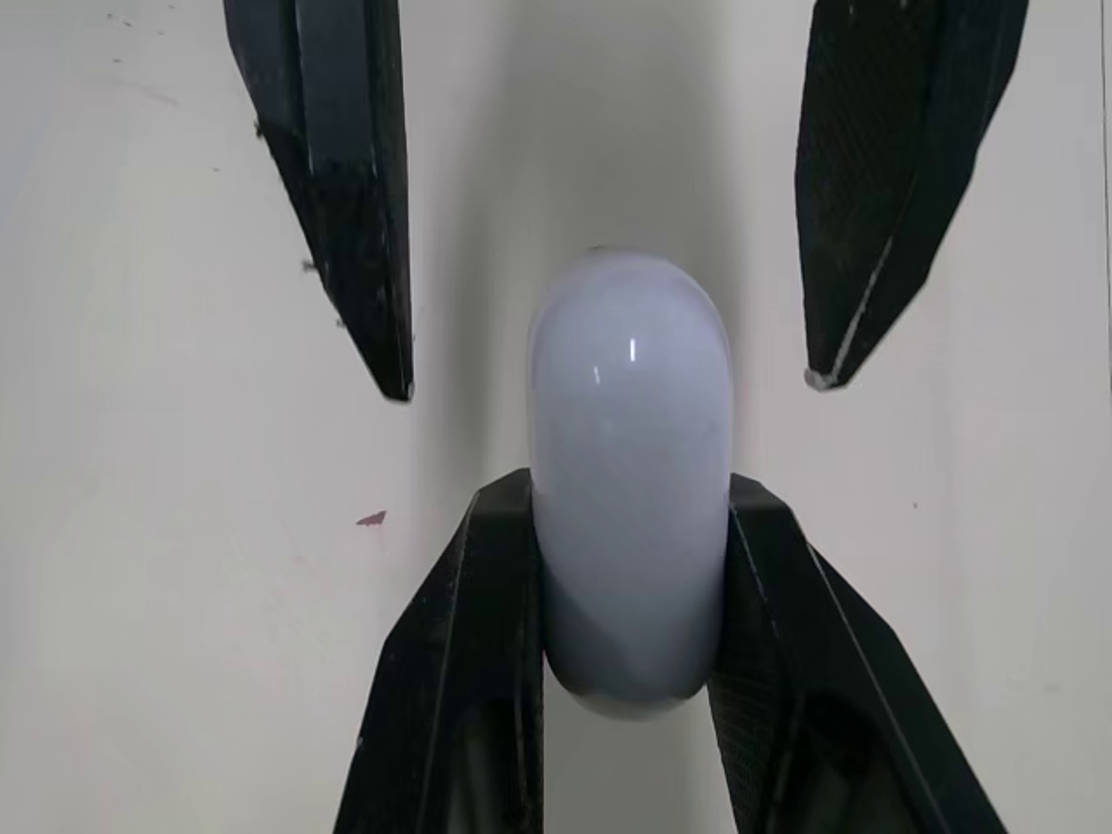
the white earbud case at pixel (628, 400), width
~20 millimetres
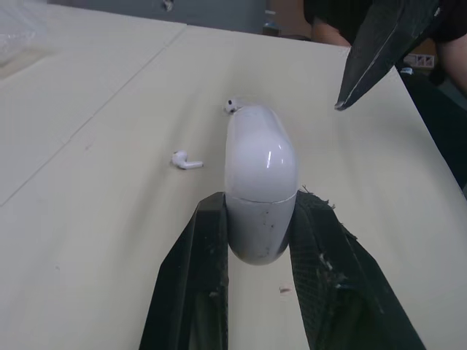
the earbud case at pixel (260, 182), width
~20 millimetres
